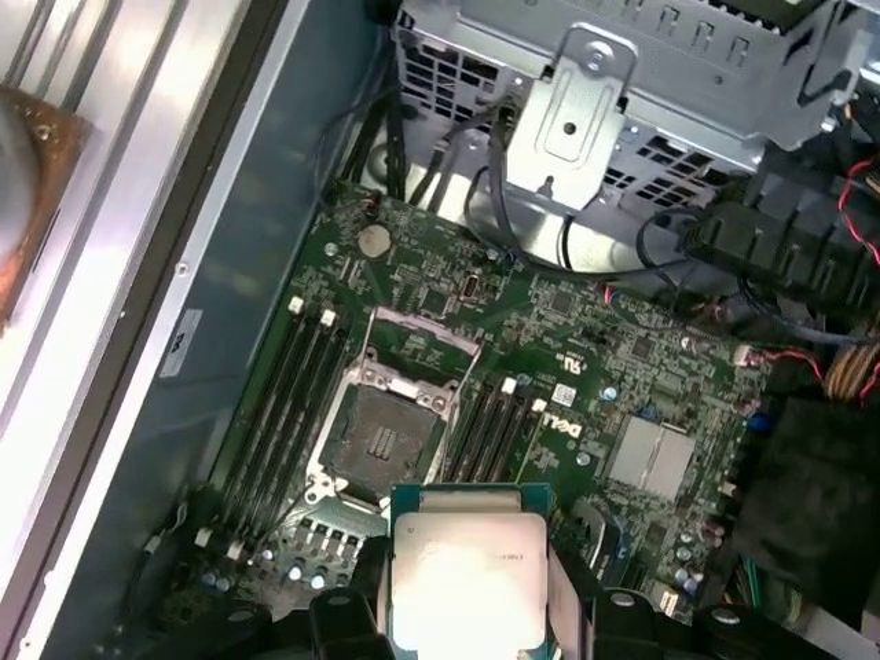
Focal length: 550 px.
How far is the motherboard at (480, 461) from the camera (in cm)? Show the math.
Actual span ≈ 30.9 cm
Endpoints: (251, 375), (712, 550)
Span in the image = √((712 − 251)² + (550 − 375)²) = 493 px
Depth = focal length × actual span / span in the image = 550 × 30.9 / 493 = 34.5 cm
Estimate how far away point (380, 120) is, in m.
0.36
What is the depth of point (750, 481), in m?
0.33
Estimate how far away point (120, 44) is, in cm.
35.8
